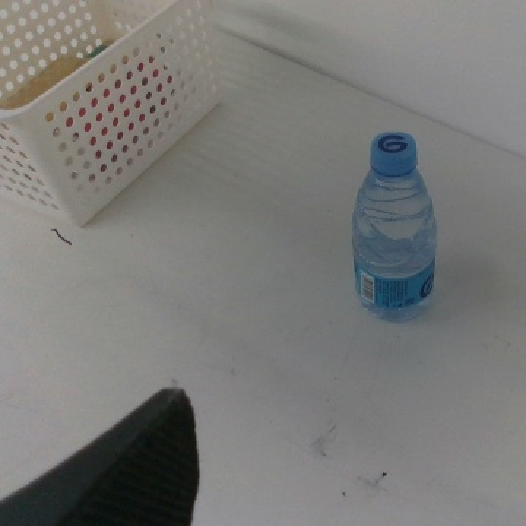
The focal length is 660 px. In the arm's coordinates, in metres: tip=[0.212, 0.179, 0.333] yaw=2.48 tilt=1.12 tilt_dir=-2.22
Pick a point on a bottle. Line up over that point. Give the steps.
Bottle: at (393, 214)
Spot straight below the gripper: below the picture
Error right in the picture ≈ 0.009 m
Error up in the picture ≈ 0.280 m
Picture right, in the arm's axes = (cos(yaw), sin(yaw)) = (cos(2.48), sin(2.48)) = (-0.789, 0.614)
Picture up, in the arm's axes = (-sin(yaw), cos(yaw)) = (-0.614, -0.789)
Move = error right * picture right + error up * picture up = 0.009 * (-0.789, 0.614) + 0.280 * (-0.614, -0.789) = (-0.179, -0.215) m
Goal = tip + move = (0.212, 0.179) + (-0.179, -0.215) = (0.033, -0.036) m
Distance to move = sqrt((-0.179)^2 + (-0.215)^2) = 0.280 m
Lined up before the move (within 0.02 m)? 0.280 >= 0.02, so no
